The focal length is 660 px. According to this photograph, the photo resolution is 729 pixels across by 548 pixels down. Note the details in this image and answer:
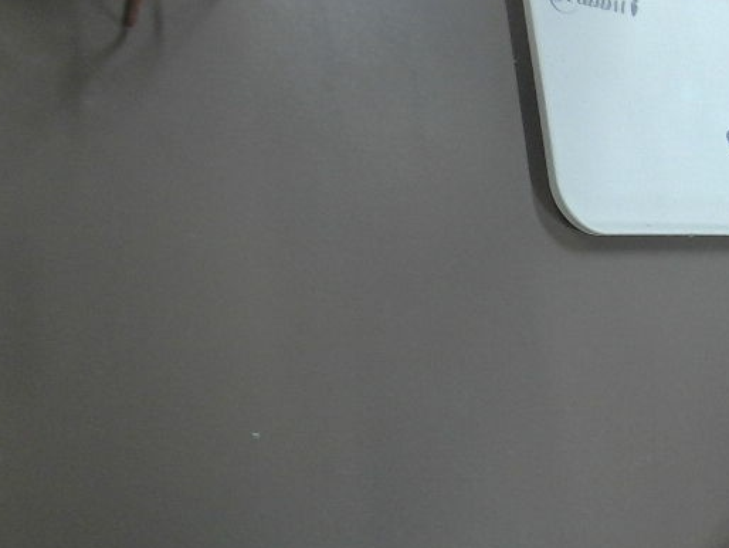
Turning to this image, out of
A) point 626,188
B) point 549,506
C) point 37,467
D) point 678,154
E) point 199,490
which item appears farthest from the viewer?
point 678,154

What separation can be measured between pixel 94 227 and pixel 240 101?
94 millimetres

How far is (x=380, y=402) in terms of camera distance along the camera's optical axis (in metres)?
0.330

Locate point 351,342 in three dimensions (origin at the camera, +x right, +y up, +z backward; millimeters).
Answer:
(-7, -34, -330)

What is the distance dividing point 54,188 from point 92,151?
23 mm

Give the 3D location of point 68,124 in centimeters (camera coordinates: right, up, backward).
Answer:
(-13.0, 6.6, -29.2)

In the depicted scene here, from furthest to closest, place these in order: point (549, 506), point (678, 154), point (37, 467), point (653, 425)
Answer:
point (678, 154) → point (653, 425) → point (549, 506) → point (37, 467)

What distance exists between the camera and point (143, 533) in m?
0.275

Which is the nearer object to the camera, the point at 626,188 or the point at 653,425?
the point at 653,425

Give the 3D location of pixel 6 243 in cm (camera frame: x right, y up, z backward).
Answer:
(-14.6, 1.3, -27.3)

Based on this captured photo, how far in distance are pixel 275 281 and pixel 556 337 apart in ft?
0.565

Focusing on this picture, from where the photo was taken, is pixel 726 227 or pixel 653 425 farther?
pixel 726 227

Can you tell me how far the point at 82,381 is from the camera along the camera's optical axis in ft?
0.905

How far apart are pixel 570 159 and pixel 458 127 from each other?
0.271 feet

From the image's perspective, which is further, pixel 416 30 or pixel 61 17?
pixel 416 30

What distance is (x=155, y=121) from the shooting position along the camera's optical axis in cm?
30.9

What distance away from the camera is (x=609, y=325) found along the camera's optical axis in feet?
1.328

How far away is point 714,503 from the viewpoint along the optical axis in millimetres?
414

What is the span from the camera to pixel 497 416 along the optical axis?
14.08 inches

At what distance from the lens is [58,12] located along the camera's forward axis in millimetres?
299

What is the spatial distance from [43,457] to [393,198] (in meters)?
0.203

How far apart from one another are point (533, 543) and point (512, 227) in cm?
17.4

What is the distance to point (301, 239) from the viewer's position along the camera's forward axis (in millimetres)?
328
